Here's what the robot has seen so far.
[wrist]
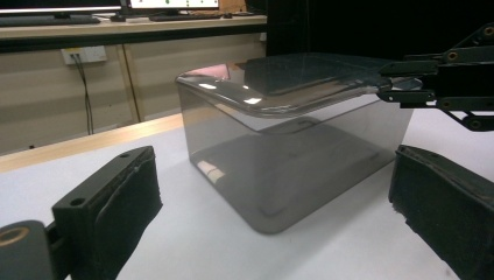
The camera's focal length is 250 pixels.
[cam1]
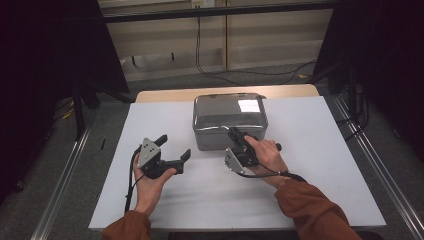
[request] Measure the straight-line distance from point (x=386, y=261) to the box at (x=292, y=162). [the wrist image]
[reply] Around 10.8 centimeters.
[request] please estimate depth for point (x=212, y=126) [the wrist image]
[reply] Around 22.4 centimeters.
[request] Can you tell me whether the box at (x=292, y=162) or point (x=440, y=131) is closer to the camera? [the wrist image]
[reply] The box at (x=292, y=162).
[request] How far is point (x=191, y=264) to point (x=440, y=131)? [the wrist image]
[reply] Around 40.4 centimeters.
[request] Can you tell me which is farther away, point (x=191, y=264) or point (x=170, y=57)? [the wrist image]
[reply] Point (x=170, y=57).
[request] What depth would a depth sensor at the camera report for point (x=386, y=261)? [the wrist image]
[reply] Around 19.3 centimeters.
